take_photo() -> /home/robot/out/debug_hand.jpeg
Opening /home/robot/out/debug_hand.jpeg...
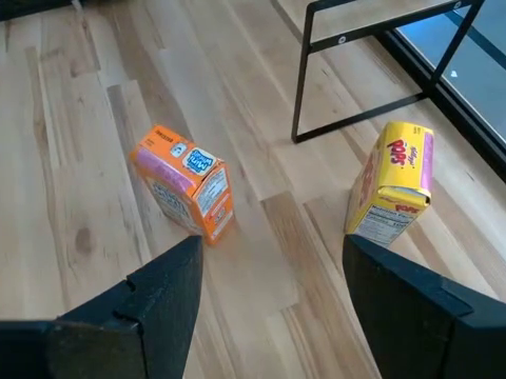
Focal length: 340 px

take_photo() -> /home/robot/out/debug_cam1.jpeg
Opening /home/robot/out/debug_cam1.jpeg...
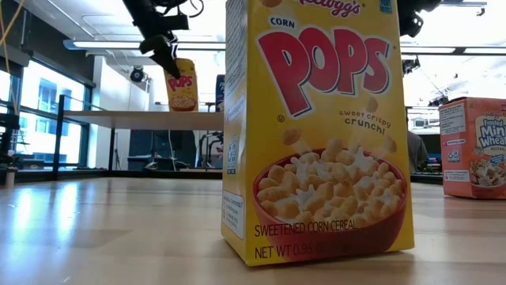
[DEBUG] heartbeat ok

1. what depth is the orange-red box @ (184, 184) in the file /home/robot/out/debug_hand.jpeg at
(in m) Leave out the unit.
0.265
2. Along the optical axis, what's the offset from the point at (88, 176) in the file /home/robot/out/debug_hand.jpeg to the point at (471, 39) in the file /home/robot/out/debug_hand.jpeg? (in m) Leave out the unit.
1.419
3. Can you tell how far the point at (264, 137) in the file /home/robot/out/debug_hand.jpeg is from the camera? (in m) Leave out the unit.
0.441
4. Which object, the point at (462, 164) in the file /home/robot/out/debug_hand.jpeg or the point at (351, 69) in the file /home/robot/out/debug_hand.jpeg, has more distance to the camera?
point at (351, 69) in the file /home/robot/out/debug_hand.jpeg
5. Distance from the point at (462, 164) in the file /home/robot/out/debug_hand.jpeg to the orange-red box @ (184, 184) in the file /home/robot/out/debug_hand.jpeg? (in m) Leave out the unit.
0.345
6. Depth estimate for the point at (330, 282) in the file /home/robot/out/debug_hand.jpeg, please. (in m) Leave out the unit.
0.351
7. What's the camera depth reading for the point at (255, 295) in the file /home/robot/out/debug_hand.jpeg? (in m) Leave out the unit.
0.345
